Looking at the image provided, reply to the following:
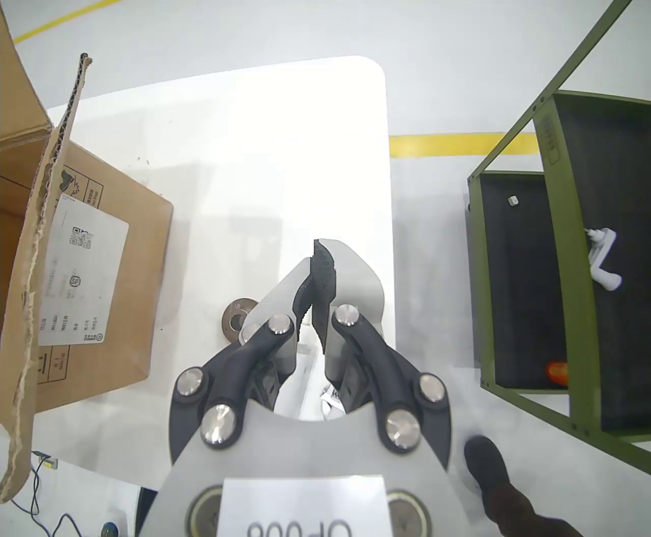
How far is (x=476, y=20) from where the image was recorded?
1.070 metres

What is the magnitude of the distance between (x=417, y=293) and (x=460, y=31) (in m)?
1.279

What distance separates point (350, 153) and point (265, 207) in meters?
0.133

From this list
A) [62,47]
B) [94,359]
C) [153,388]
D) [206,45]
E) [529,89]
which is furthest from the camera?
[62,47]

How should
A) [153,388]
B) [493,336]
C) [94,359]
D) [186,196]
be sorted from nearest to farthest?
[94,359]
[153,388]
[186,196]
[493,336]

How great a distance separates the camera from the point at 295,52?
1.164m

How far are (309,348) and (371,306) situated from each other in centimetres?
20.0

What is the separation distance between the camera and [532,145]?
0.904 meters

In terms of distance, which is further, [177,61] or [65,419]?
[177,61]

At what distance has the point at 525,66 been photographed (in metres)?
0.981

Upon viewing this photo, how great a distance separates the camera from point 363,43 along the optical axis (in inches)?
44.06

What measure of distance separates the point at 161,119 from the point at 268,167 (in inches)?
8.31

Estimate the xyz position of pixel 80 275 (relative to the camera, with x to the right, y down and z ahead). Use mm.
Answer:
(-222, 15, 224)

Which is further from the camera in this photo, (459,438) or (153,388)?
(459,438)

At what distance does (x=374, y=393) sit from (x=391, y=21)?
5.442 ft

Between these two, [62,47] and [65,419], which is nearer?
[65,419]

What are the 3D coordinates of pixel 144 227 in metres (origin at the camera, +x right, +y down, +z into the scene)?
(-0.210, -0.039, 0.297)

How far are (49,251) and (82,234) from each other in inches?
1.31

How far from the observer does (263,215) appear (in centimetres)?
32.1

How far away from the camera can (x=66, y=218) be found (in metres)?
0.210

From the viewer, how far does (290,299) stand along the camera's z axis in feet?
0.341

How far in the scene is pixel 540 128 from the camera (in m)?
0.477

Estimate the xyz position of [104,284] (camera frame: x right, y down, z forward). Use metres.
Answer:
(-0.218, 0.026, 0.247)
